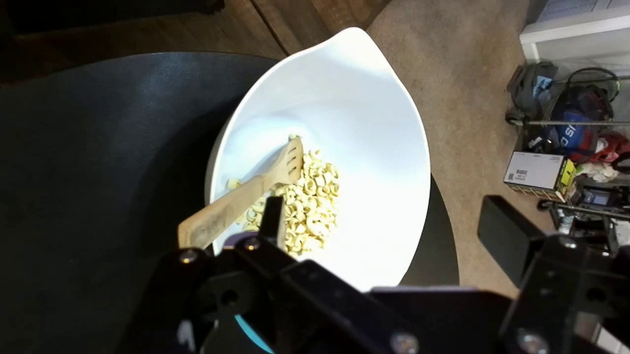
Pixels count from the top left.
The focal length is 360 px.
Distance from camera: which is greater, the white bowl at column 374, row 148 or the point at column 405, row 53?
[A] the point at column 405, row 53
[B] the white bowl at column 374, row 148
A

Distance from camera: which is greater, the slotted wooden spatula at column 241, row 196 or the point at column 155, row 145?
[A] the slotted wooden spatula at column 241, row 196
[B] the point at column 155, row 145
B

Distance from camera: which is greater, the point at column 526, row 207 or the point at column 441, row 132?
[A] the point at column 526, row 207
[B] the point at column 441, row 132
A

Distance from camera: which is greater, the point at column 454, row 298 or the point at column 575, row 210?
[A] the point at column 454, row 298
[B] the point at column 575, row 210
B

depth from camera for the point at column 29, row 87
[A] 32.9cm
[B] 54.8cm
A

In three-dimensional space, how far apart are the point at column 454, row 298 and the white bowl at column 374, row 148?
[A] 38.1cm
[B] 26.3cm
A

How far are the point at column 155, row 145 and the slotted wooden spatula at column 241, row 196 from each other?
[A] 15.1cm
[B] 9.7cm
A

